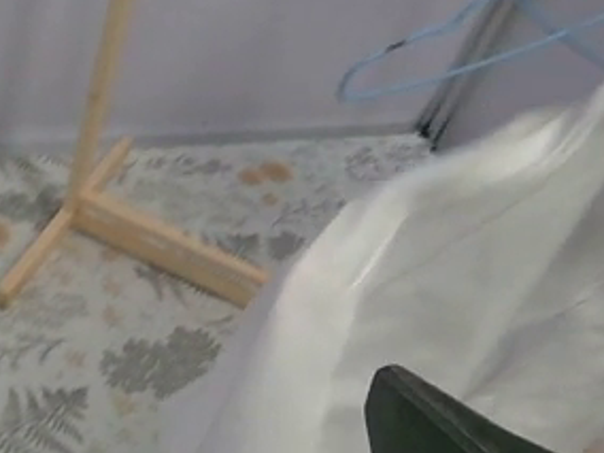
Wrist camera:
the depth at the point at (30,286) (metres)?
The point at (30,286) sits about 0.72 m away.
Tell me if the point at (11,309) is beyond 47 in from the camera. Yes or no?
no
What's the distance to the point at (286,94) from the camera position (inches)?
Estimated at 41 in.
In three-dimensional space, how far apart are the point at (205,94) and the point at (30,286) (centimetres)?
I get 35 cm.
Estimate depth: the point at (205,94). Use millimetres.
I'd estimate 974 mm.
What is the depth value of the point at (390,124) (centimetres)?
Roughly 117 cm.
